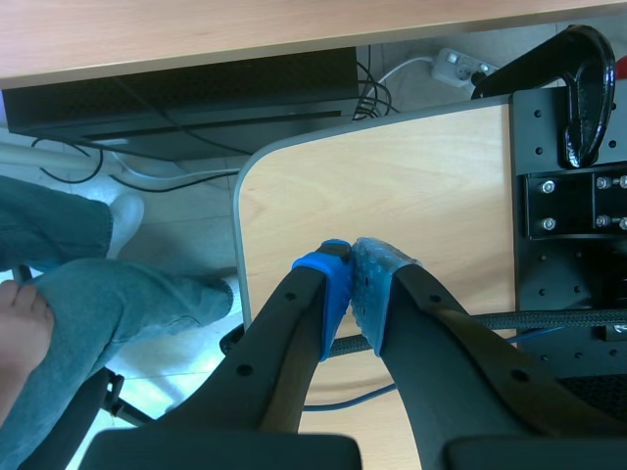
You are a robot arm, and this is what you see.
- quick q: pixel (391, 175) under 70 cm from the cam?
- Yes
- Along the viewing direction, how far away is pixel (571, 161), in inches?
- Approximately 11.9 in.
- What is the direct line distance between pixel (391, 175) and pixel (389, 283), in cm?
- About 23.3 cm apart.
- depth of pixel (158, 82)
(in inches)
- Maybe 18.4 in.
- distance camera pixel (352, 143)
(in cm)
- 31.9 cm, roughly.
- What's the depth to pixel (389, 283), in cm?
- Approximately 10.4 cm.
